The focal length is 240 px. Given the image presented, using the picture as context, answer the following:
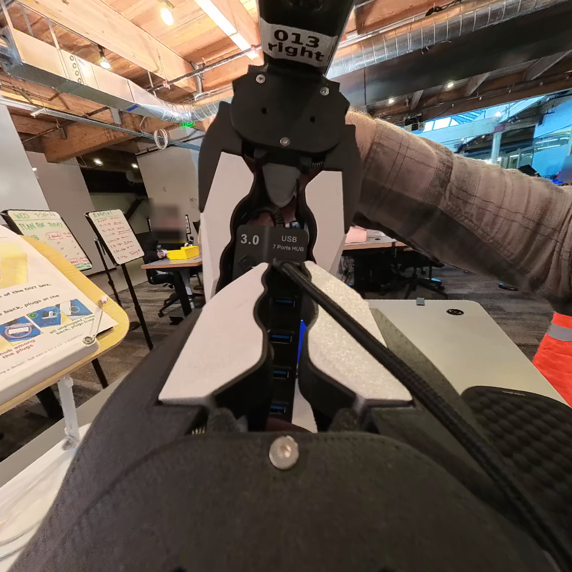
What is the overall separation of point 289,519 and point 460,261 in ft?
0.992

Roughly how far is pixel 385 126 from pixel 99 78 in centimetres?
403.4

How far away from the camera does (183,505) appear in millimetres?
42

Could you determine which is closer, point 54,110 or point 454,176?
point 454,176

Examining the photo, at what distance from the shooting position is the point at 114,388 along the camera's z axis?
48.5cm

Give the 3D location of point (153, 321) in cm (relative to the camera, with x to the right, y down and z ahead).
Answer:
(-163.5, 43.1, 295.6)

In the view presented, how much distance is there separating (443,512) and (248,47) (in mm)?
4298

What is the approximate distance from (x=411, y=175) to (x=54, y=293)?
1.481 ft

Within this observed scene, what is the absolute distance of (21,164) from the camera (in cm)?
337.2

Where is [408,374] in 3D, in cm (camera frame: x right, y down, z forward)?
(3.5, 2.5, 6.8)

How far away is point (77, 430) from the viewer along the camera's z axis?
339mm

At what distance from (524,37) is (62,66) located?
5028mm

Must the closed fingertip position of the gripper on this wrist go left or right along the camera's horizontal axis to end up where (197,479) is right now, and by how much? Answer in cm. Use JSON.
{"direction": "left", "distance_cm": 1.7}

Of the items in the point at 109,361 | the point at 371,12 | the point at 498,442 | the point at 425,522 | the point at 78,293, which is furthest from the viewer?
the point at 371,12

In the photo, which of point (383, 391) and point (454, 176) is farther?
point (454, 176)

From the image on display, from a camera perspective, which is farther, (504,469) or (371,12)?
(371,12)

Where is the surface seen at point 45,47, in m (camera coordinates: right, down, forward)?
(-2.299, -2.282, 2.293)

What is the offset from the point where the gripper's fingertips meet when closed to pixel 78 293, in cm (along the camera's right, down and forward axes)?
(-29.6, 2.2, 20.0)

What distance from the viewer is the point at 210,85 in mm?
3970

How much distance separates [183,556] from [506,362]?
0.544 m

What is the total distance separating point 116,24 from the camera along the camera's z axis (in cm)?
271.0

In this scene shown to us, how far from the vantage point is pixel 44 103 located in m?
3.631

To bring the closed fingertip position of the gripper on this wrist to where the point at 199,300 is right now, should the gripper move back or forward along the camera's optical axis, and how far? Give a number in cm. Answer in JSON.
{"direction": "forward", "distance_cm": 336.8}

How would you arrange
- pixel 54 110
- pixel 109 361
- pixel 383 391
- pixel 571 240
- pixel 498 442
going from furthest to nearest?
pixel 54 110, pixel 109 361, pixel 498 442, pixel 571 240, pixel 383 391

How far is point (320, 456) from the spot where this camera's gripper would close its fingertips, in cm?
10.5

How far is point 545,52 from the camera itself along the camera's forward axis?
2.858 metres

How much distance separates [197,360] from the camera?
0.073 m
